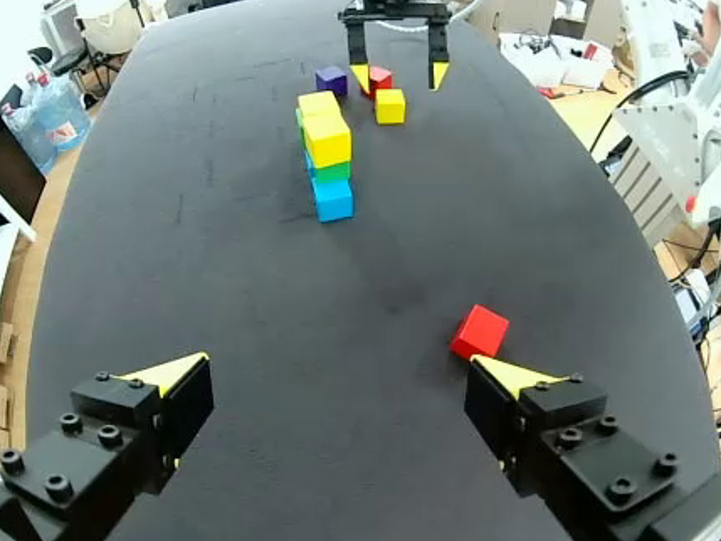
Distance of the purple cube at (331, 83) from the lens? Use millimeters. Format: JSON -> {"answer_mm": 388}
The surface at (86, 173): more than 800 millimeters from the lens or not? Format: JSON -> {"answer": false}
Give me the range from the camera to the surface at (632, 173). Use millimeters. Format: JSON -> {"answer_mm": 550}
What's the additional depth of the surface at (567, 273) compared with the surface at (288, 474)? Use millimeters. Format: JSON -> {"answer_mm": 78}
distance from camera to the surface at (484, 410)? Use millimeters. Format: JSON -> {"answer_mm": 100}
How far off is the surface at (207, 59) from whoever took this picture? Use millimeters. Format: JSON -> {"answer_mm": 474}
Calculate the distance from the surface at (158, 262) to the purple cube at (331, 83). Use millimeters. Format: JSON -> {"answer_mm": 288}
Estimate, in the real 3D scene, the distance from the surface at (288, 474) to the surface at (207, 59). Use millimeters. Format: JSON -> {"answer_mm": 592}
